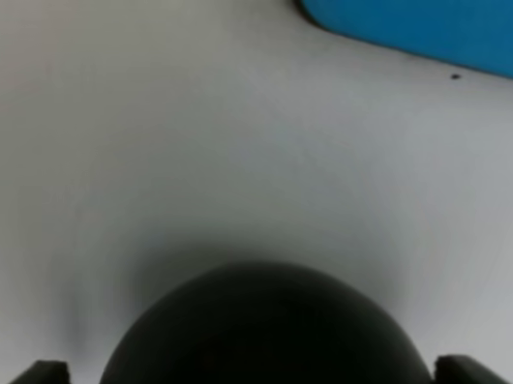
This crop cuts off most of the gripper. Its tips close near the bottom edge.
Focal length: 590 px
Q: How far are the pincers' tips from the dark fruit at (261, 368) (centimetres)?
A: 4.1
